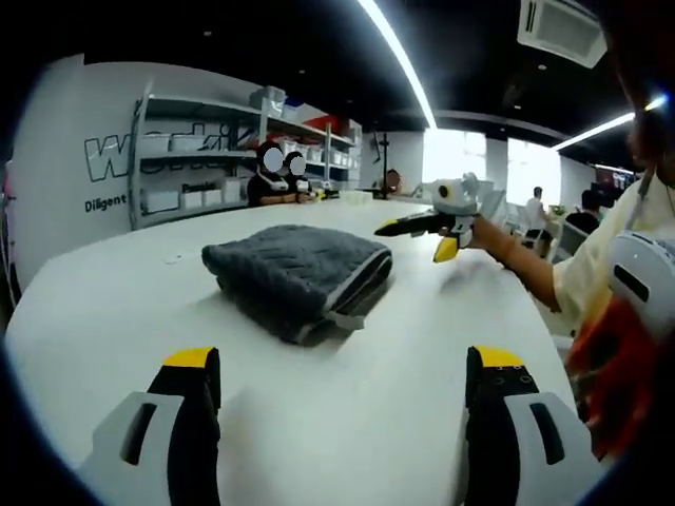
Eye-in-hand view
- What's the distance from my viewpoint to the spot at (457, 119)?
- From where the picture was taken, the spot at (457, 119) is about 441 cm away.
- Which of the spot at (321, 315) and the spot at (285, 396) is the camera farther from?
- Of the spot at (321, 315) and the spot at (285, 396), the more distant from the viewpoint is the spot at (321, 315).
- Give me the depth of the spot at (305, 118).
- In this image, the depth of the spot at (305, 118) is roughly 384 cm.
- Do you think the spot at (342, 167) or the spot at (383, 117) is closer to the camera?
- From the camera's viewpoint, the closer of the spot at (342, 167) and the spot at (383, 117) is the spot at (342, 167).
